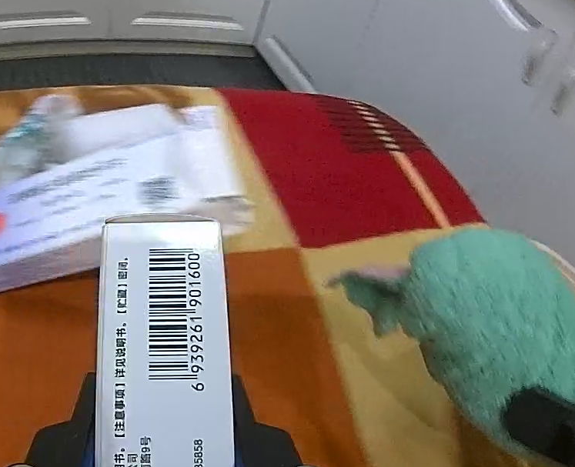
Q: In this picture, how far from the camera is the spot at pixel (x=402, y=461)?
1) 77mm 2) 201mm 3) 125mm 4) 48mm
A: 2
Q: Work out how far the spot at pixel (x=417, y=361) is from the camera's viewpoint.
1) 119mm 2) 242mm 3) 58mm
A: 2
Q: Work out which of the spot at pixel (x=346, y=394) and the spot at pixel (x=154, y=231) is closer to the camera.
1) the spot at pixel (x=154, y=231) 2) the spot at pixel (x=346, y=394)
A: 1
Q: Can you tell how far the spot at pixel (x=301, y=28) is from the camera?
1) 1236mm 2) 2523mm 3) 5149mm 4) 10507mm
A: 1
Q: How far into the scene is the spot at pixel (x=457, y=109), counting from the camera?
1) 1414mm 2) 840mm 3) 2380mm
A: 2
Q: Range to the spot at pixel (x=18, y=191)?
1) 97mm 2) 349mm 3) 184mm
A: 3
